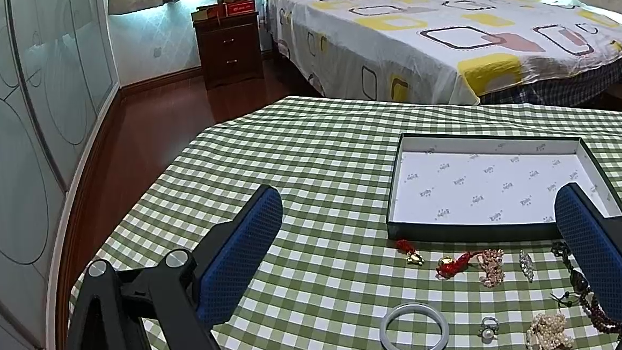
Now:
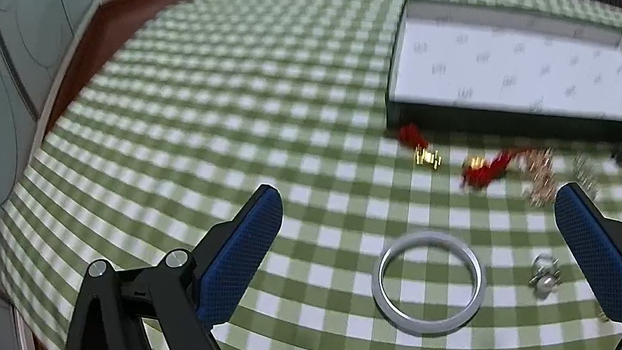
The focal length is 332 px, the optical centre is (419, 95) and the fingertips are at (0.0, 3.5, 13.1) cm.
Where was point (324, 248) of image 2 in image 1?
[350, 314]
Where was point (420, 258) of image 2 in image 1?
[408, 319]
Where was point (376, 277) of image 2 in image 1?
[382, 330]
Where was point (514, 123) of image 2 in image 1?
[477, 232]
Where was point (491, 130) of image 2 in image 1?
[460, 239]
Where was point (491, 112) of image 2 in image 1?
[461, 226]
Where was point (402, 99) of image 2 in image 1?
[398, 220]
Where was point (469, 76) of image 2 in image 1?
[448, 198]
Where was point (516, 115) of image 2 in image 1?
[479, 227]
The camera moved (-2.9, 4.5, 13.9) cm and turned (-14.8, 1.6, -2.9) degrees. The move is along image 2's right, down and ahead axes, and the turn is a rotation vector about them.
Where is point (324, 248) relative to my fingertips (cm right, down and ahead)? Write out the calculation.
In image 1: (350, 314)
Lens distortion: too large to triangulate
Depth ≈ 18.7 cm
Right of the camera ≈ -6.0 cm
Down from the camera ≈ 9.7 cm
Offset = (right, down, depth) - fingertips = (-6.0, 9.7, 18.7) - (0.0, 3.5, 13.1) = (-6.0, 6.2, 5.6) cm
Between the fingers? no
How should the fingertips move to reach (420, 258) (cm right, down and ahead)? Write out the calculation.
In image 1: (408, 319)
Lens distortion: too large to triangulate
Depth ≈ 18.9 cm
Right of the camera ≈ 0.0 cm
Down from the camera ≈ 10.2 cm
Offset = (right, down, depth) - fingertips = (0.0, 10.2, 18.9) - (0.0, 3.5, 13.1) = (0.0, 6.7, 5.8) cm
Between the fingers? no
